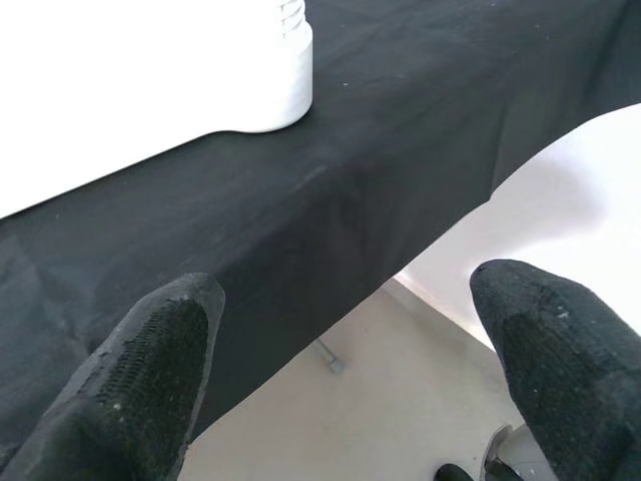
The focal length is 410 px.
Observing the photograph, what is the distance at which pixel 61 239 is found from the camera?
20.0 centimetres

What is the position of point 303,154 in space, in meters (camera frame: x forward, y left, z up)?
(0.234, 0.012, 0.048)

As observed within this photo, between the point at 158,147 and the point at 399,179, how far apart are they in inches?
5.82

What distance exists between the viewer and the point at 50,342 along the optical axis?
0.168m

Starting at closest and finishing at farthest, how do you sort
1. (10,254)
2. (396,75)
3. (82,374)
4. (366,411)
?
(82,374) < (10,254) < (396,75) < (366,411)

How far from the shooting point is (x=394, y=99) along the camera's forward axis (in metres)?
0.266

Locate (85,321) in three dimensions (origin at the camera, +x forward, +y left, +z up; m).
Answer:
(0.172, 0.102, -0.035)

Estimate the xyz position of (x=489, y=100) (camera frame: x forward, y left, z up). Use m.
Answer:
(0.293, -0.119, 0.100)

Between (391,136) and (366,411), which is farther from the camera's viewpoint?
(366,411)

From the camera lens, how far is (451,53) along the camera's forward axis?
297mm

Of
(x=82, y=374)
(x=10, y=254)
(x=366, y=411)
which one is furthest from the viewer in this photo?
(x=366, y=411)

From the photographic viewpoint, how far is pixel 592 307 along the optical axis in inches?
2.76

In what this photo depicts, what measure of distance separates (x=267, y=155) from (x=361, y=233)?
0.260 feet

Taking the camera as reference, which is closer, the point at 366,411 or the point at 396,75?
the point at 396,75

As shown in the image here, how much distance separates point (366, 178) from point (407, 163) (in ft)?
0.120

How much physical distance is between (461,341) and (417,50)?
0.738 metres

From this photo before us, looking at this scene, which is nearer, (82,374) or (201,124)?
(82,374)

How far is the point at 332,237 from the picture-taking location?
0.249 metres

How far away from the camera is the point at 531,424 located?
78mm

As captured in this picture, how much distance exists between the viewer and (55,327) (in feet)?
0.563

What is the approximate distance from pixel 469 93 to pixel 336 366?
70.4cm

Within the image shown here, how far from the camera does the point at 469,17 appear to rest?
1.084 feet

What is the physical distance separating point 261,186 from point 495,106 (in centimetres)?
19.2
